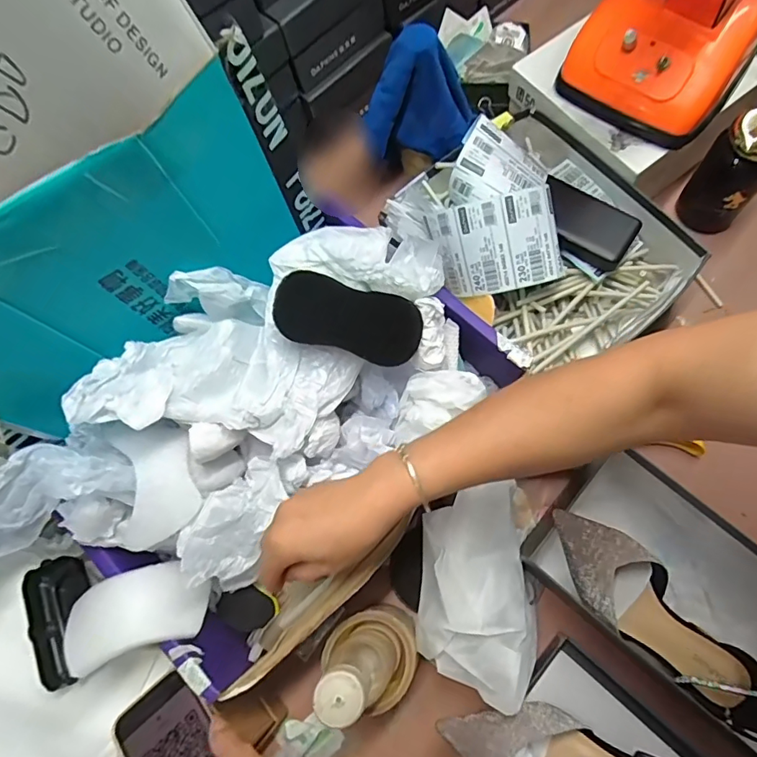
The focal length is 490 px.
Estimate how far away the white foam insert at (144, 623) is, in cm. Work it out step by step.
Endpoints: (63, 641), (208, 586)
Actual span: about 13.0 cm
Apparent span = sqrt((208 - 63)^2 + (641 - 586)^2) = 155 px
Depth = focal length * actual span / apparent span = 490 * 13.0 / 155 = 41.1 cm
